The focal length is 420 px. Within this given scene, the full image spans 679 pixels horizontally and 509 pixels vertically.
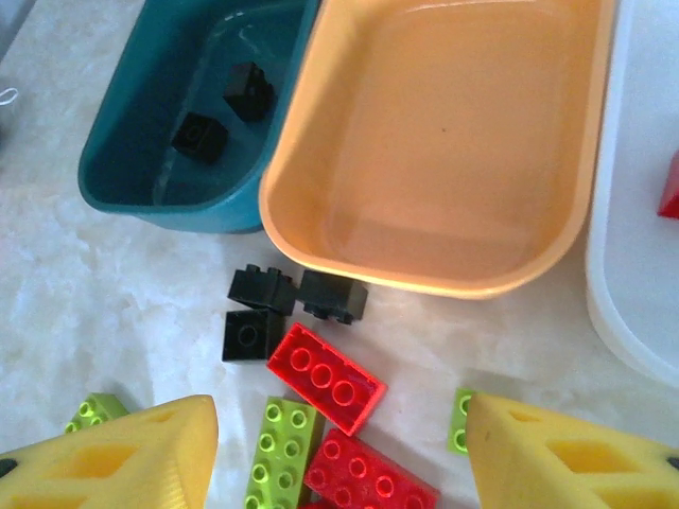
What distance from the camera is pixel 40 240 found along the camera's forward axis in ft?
1.27

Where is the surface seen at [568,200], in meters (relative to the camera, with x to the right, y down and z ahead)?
(0.105, -0.027, 0.191)

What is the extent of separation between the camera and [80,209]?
38.2cm

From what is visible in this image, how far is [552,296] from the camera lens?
0.23 meters

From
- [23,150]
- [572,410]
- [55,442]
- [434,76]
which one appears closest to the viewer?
[55,442]

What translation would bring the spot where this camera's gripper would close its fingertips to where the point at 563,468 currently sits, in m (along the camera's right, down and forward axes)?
(0.033, -0.004, -0.032)

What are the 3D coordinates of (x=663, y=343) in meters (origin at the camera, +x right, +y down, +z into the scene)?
(0.159, 0.041, 0.203)

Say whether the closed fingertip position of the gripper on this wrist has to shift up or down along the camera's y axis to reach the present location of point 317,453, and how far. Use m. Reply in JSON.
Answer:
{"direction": "down", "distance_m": 0.069}

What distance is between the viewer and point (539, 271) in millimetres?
173

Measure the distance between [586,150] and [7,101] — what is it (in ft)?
1.97

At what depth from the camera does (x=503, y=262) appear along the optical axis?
0.24 metres

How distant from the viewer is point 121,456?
7.0cm

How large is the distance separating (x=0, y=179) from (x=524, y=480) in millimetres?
554

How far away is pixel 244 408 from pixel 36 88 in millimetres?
462

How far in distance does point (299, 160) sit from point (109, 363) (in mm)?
212

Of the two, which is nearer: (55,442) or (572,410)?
(55,442)

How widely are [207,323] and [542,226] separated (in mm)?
227

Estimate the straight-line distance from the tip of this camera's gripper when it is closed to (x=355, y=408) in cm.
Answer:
13.8

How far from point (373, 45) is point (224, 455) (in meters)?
0.31

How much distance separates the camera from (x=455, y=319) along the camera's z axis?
0.24 metres

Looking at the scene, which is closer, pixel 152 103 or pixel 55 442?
pixel 55 442

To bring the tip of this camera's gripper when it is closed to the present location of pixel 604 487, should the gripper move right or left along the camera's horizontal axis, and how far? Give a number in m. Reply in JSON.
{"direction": "right", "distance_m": 0.036}

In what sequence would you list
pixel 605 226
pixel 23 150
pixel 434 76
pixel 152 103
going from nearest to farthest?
pixel 605 226
pixel 434 76
pixel 152 103
pixel 23 150

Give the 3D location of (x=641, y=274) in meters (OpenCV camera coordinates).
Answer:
(0.157, 0.008, 0.215)

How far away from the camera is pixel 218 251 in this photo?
1.028 ft

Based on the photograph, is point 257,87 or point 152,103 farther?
point 152,103

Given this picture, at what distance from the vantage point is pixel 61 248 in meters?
0.37
